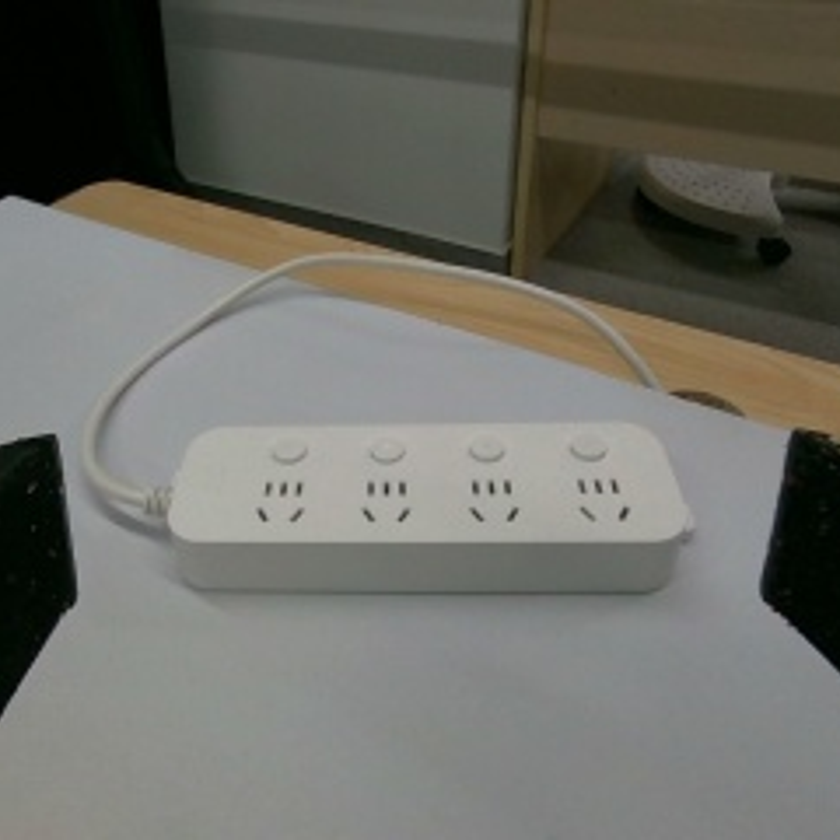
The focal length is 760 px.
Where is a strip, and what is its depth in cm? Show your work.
Location: (421, 509)
Edges: (162, 507), (687, 507)
Apparent size = 687 - 162 = 525 px
Physical size ~ 20.3 cm
Distance from the camera = focal length * physical size / apparent size = 760 * 20.3 / 525 = 29.4 cm
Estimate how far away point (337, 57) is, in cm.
153.7
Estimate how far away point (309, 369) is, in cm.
42.1
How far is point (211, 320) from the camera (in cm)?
46.7
